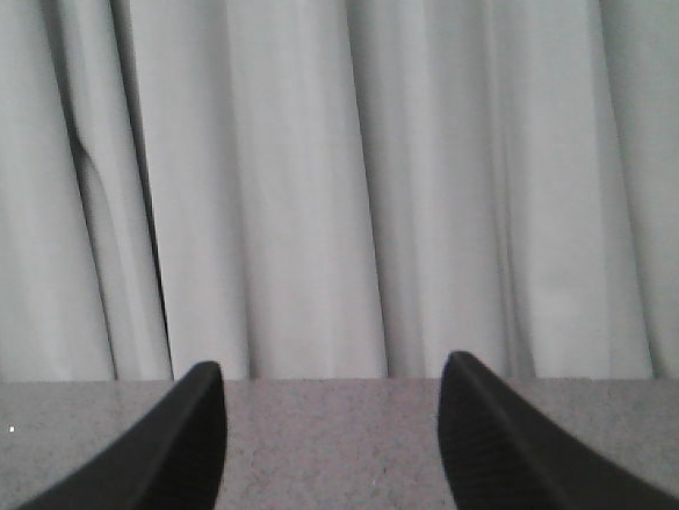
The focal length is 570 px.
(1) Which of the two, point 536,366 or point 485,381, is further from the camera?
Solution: point 536,366
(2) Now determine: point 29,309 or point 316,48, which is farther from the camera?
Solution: point 29,309
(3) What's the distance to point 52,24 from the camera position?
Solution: roughly 668 mm
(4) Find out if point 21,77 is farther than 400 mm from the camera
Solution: yes
